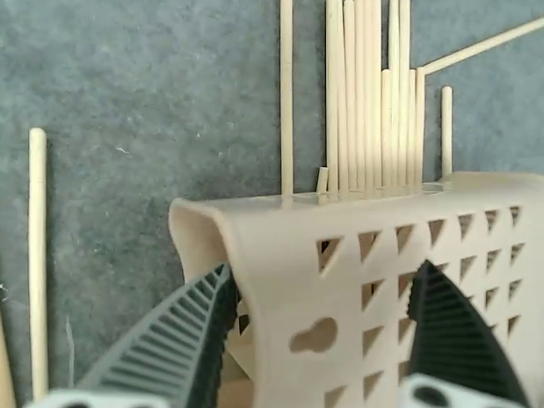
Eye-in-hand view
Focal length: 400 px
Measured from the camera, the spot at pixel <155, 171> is 6.8in away.
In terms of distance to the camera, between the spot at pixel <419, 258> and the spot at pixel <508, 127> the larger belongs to the spot at pixel <508, 127>.
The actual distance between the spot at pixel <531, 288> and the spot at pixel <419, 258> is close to 3.0in.
